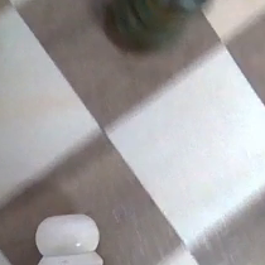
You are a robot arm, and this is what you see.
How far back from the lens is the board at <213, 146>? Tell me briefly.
It's about 10 cm away.
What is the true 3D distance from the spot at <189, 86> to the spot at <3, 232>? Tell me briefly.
Roughly 5 cm in a straight line.
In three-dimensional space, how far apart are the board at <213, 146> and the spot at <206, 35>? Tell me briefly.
Estimated: 2 cm.
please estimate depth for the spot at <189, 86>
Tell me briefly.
The depth is 10 cm.
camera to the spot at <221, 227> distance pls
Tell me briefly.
About 10 cm from the camera.
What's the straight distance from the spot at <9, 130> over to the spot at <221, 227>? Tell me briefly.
~5 cm
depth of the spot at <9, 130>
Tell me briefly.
Roughly 9 cm from the viewpoint.
